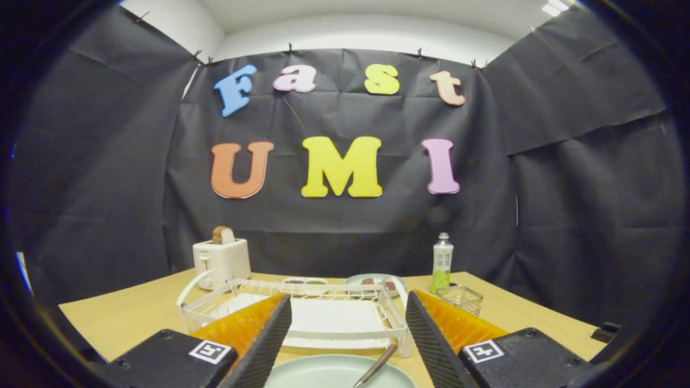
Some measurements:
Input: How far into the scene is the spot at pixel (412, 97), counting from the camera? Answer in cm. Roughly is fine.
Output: 102cm
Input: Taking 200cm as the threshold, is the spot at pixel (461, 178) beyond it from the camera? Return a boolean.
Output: false
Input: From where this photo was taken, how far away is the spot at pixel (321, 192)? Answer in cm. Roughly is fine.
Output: 97cm
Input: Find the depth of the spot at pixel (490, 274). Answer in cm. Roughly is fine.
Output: 87cm
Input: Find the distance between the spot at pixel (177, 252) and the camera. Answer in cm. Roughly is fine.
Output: 86cm
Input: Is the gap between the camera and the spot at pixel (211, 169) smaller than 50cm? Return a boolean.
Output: false
